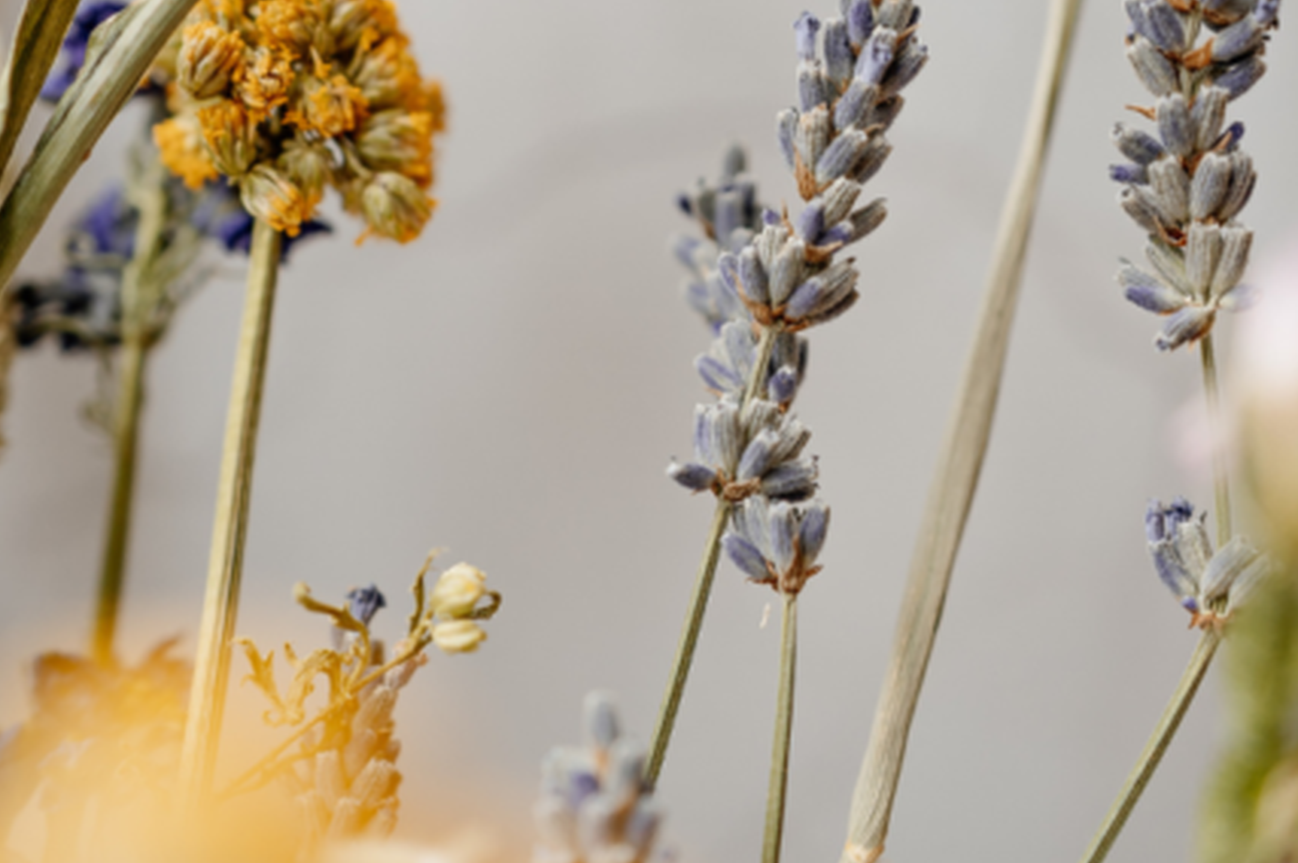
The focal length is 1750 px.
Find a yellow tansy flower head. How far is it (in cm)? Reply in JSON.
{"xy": [302, 92], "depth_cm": 12.7}
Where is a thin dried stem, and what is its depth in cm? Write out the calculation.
Location: (229, 521)
Edges: (193, 794), (265, 223)
Span in pixels = sqrt((265 - 193)**2 + (794 - 223)**2) = 576 px
Real span ~ 4.1 cm
Depth = focal length * real span / span in pixels = 1750 * 4.1 / 576 = 12.5 cm
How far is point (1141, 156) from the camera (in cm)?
12.1
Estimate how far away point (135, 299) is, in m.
0.165
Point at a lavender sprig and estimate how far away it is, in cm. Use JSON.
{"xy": [1190, 123], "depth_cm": 11.8}
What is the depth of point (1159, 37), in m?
0.119
